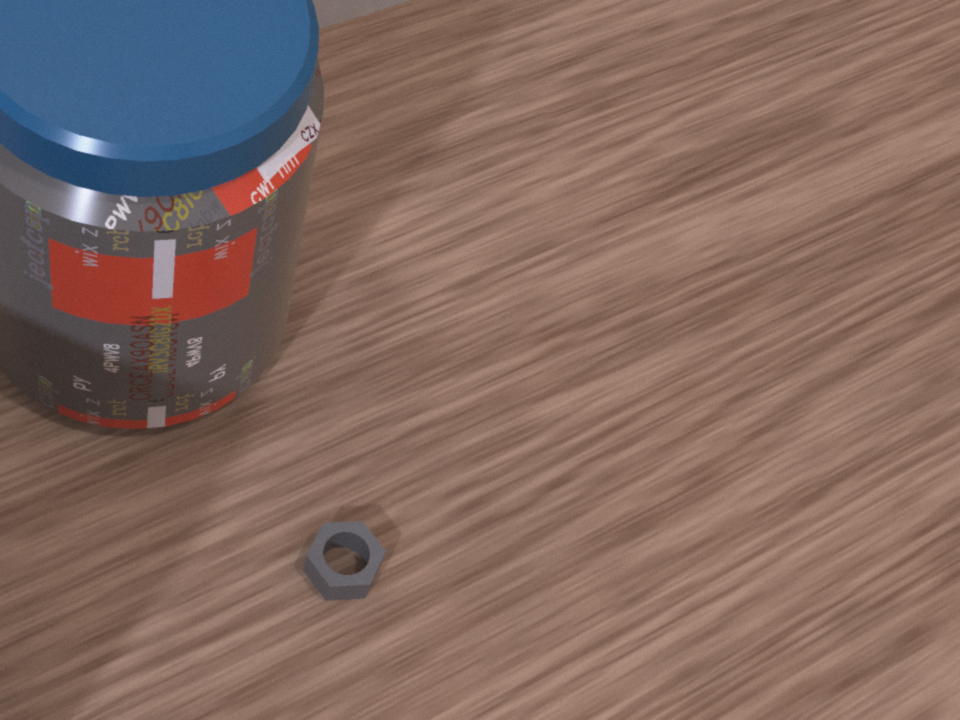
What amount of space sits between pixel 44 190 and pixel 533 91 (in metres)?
0.192

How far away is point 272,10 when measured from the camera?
31.4 cm

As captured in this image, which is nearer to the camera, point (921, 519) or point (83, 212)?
point (83, 212)

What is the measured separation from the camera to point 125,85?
0.975ft

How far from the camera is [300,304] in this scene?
406 mm

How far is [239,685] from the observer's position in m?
0.350

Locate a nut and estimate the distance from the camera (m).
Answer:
(354, 541), 0.369 m

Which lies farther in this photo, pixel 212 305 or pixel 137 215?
pixel 212 305

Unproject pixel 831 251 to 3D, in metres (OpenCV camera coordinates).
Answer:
(0.101, -0.031, 0.451)

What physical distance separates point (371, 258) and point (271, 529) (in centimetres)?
8.4

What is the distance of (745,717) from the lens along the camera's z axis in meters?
0.370

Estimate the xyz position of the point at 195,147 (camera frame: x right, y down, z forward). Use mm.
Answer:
(-53, -40, 294)

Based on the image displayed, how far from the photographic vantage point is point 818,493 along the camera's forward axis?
407 mm

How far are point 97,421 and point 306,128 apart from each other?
0.308 feet

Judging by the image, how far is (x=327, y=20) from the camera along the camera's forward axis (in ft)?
3.246

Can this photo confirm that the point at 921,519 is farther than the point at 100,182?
Yes

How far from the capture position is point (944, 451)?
422 mm

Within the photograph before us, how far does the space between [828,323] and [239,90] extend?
7.90 inches
